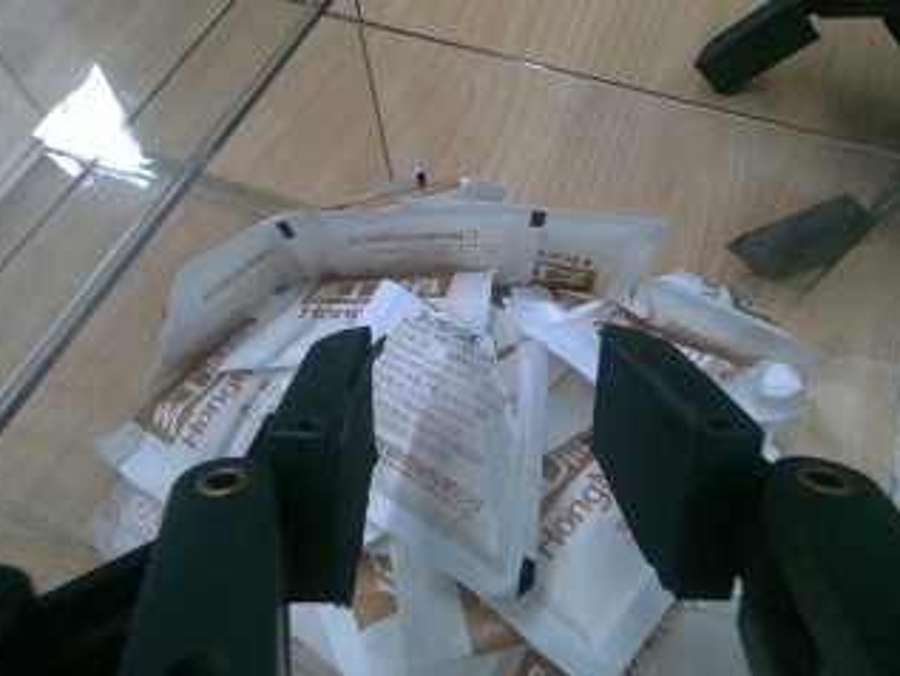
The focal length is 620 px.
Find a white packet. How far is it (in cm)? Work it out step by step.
Pixel: (450, 489)
Edges: (445, 313), (460, 577)
Apparent span = √((460 - 445)² + (577 - 313)²) = 264 px
Real span ≈ 5.6 cm
Depth = focal length · real span / apparent span = 620 · 5.6 / 264 = 13.2 cm
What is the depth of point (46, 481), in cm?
20.9
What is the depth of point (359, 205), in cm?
16.3
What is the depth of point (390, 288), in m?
0.149
